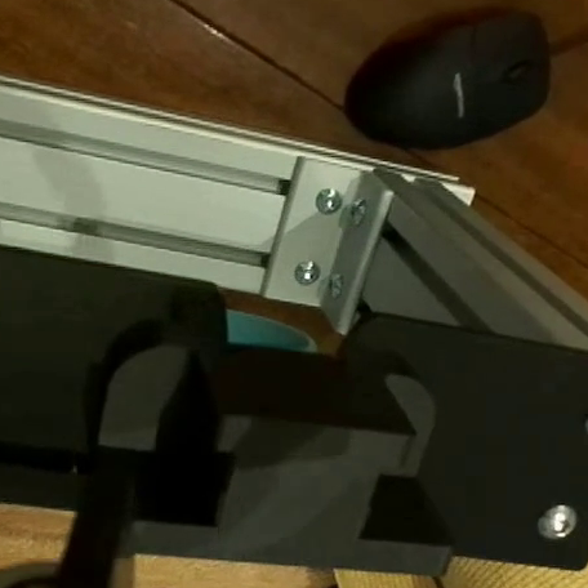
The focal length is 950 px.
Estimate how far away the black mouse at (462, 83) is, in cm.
48.9
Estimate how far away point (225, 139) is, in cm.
47.4
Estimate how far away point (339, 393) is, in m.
0.258
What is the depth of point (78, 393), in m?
0.276
